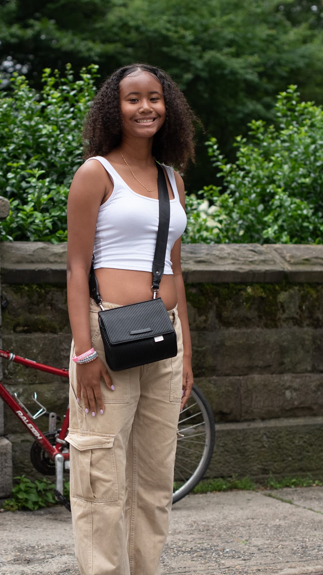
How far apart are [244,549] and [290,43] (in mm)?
23575

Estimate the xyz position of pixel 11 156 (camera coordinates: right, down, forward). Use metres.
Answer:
(-1.02, -0.89, 5.93)

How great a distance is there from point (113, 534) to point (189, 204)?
3886 mm

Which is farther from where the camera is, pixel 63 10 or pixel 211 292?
pixel 63 10

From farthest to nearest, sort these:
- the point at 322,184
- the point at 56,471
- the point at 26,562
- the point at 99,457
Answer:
the point at 322,184 → the point at 56,471 → the point at 26,562 → the point at 99,457

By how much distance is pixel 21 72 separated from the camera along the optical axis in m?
24.4

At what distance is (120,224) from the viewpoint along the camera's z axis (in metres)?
3.09

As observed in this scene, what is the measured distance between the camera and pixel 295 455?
562cm

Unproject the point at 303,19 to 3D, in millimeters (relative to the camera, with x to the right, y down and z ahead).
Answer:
(4926, -9328, 30845)

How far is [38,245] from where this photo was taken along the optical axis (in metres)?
5.05

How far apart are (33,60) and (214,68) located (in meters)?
5.07

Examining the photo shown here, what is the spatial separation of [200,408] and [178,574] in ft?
4.73

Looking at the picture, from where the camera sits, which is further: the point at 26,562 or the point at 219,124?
the point at 219,124

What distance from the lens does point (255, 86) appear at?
25727mm

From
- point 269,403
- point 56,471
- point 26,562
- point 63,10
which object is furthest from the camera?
point 63,10

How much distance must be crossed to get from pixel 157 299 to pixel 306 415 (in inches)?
113

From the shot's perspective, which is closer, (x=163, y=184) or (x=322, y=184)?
(x=163, y=184)

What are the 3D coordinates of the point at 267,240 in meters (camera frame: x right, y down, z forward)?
(0.78, -0.35, 6.44)

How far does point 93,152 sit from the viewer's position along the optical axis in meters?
3.30

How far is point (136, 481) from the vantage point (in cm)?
322

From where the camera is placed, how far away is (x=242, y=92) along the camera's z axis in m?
25.2

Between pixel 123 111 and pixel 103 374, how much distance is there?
0.97 meters

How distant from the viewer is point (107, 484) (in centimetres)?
302
